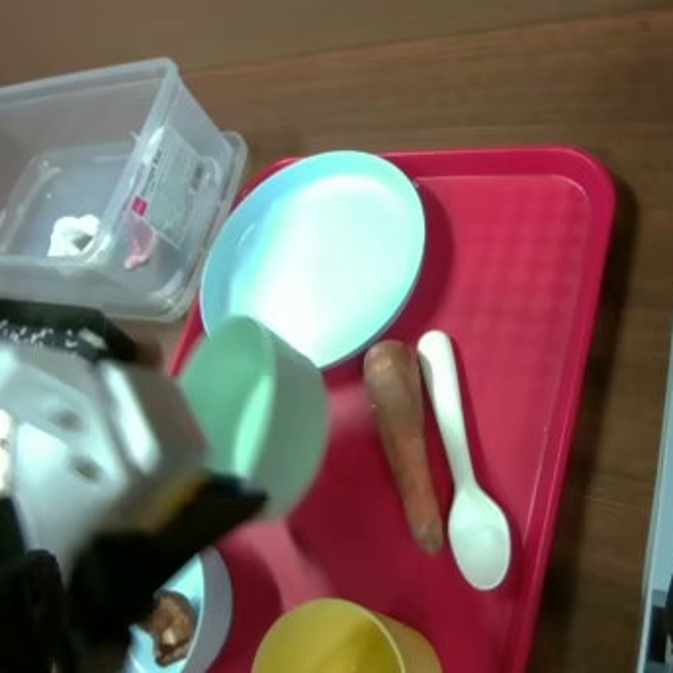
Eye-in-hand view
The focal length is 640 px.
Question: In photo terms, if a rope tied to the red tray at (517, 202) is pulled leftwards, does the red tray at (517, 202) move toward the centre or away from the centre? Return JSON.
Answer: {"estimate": "toward the centre"}

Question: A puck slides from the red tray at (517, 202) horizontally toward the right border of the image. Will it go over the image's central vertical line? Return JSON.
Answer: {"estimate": "no"}

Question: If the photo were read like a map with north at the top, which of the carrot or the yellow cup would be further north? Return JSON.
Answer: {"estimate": "the carrot"}

